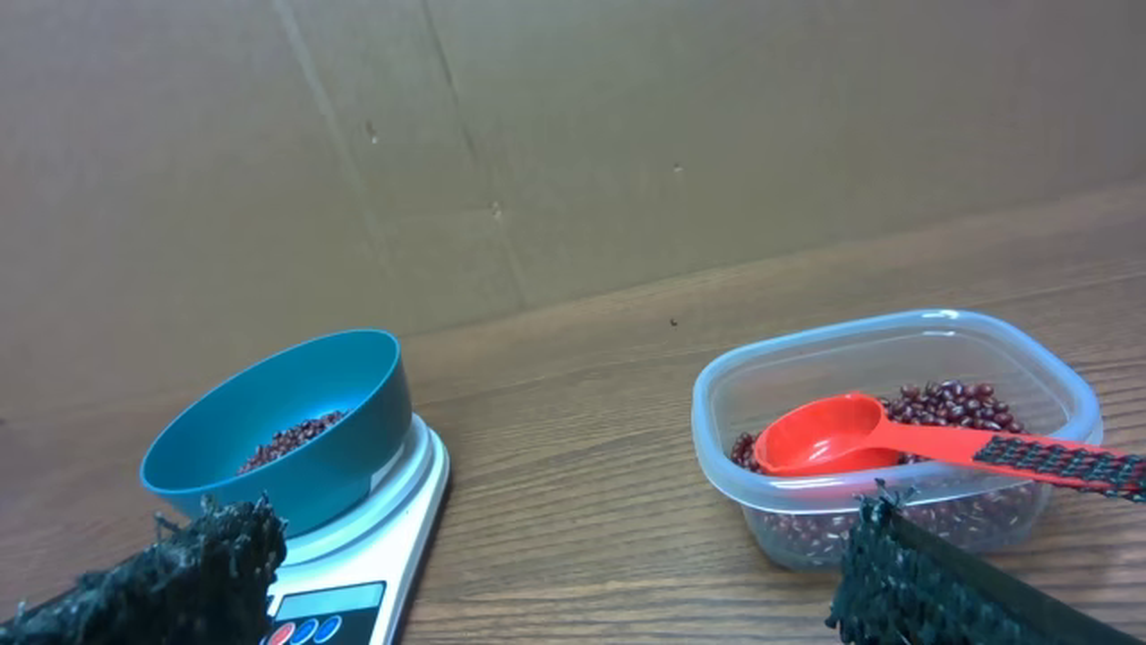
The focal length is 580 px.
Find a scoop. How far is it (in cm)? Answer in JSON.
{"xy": [810, 432], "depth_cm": 30.6}
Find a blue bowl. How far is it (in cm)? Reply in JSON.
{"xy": [341, 373], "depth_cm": 45.2}
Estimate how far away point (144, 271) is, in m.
0.694
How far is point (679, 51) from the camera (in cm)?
52.7
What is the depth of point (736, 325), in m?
0.497
